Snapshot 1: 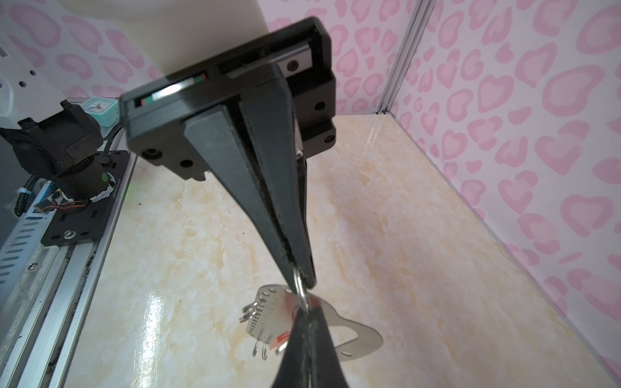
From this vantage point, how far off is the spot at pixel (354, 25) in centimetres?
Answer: 60.2
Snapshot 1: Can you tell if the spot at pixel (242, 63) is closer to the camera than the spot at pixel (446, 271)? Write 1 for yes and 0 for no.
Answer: 1
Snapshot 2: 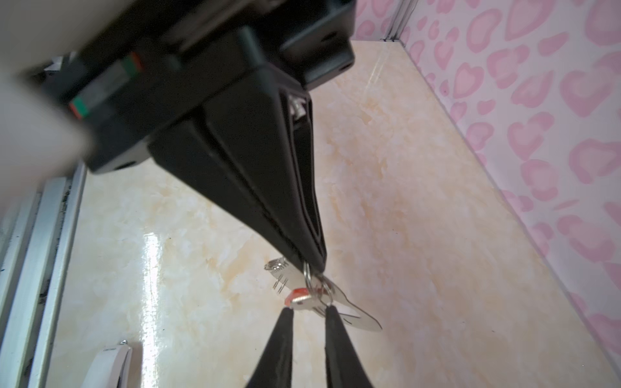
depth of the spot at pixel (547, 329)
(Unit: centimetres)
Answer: 33.2
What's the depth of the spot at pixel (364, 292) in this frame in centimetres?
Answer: 30.9
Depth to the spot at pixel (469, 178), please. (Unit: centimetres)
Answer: 44.4
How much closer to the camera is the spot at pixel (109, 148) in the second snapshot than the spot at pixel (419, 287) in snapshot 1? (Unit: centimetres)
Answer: 29.8
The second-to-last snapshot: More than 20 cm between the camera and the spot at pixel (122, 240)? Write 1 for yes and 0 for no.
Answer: 1
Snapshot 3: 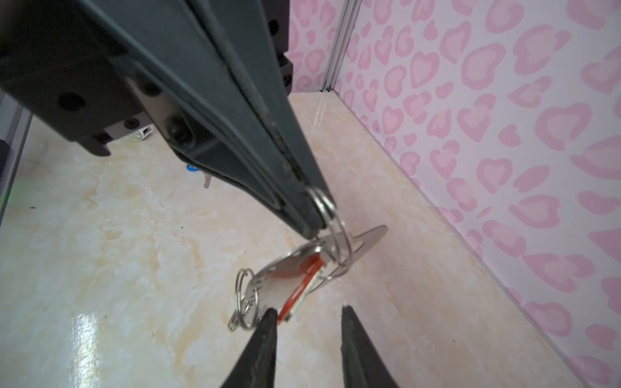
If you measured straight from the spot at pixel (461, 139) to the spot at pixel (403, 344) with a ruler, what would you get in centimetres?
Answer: 39.2
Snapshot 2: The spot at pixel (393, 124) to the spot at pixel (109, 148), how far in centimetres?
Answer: 49.1
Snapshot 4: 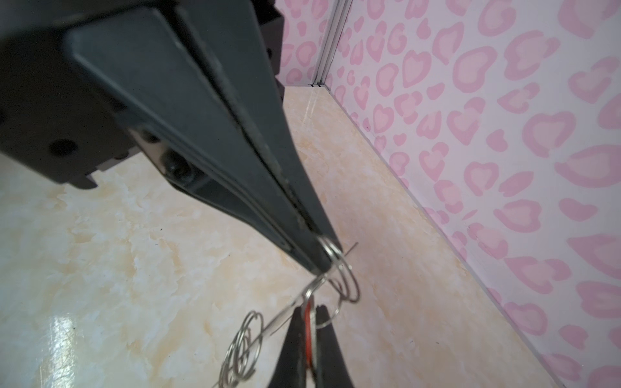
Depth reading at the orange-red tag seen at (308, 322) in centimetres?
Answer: 8.2
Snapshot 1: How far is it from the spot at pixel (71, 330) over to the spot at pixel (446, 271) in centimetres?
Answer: 55.6
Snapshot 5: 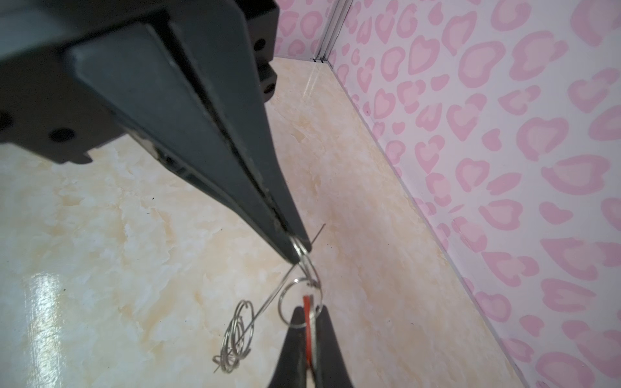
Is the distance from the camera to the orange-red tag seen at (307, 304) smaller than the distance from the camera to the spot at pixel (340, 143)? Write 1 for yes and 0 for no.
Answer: 1
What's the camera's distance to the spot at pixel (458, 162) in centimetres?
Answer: 45.6
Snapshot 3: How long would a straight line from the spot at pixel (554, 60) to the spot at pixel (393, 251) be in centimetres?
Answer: 37.2
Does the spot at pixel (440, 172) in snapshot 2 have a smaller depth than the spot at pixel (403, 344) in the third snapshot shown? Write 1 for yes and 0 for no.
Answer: 0
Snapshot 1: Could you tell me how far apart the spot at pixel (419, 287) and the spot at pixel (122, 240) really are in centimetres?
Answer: 49.1
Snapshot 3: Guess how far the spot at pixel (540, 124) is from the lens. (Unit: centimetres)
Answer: 35.7
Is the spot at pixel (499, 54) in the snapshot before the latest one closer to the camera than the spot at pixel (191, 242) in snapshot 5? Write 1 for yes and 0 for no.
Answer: 0
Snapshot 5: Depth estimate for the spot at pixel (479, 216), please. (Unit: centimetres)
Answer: 44.0
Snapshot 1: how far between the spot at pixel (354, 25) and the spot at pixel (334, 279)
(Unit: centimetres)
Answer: 62.5
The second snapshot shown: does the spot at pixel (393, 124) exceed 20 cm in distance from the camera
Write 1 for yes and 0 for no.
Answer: 1
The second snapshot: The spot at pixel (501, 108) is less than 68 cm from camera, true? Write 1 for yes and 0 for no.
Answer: 1
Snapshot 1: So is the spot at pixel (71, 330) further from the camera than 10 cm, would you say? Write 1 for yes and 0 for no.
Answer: 1
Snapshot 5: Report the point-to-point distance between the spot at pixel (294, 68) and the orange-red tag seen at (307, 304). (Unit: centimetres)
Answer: 64.1
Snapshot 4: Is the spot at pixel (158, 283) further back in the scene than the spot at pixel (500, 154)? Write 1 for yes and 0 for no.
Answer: 0
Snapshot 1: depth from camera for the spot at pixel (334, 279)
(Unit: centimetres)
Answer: 35.4
